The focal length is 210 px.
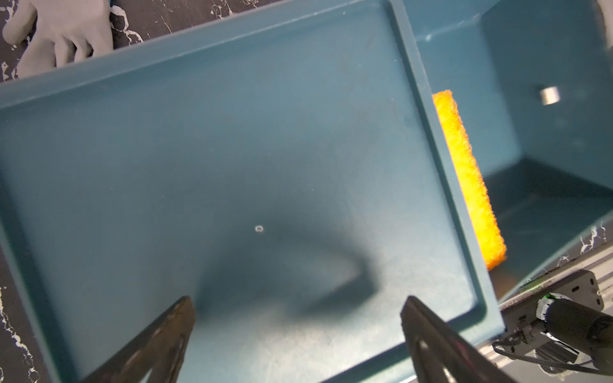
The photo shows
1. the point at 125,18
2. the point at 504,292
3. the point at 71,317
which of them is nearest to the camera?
the point at 71,317

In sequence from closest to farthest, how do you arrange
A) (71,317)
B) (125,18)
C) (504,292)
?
(71,317) < (504,292) < (125,18)

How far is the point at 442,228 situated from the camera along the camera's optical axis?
0.110 m

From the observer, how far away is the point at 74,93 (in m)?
0.093

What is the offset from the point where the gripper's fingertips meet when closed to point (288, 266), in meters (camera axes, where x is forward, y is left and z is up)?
(0.007, 0.006, 0.015)

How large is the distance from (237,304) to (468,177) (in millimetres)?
167

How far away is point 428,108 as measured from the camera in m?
0.108

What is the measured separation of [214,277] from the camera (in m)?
0.098

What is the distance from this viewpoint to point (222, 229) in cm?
9.9

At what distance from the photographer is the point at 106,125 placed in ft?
0.311

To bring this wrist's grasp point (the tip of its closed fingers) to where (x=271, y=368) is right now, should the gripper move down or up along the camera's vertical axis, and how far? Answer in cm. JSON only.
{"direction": "down", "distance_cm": 3.0}

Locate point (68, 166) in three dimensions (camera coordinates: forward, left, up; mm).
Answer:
(93, 101, 9)

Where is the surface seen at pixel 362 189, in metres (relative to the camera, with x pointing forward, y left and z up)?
(0.106, -0.031, -0.001)

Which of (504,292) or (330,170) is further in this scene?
(504,292)

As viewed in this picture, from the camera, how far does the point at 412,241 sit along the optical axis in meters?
0.108

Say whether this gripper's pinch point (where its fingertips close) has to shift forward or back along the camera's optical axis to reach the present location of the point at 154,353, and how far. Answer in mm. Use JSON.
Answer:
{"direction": "back", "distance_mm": 28}

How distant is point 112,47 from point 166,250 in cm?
34.6

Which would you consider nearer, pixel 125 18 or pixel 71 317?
pixel 71 317

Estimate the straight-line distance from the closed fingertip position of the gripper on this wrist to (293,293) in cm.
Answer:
0.8

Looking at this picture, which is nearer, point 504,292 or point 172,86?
point 172,86

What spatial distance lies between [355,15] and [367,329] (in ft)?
0.481

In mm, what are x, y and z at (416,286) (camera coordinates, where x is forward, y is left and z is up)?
(109, -60, -47)

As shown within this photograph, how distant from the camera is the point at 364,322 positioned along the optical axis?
106mm

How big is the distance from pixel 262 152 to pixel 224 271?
0.179ft

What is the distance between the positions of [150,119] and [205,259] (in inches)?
2.54

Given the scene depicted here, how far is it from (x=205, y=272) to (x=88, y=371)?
0.062 meters

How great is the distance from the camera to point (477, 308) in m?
0.111
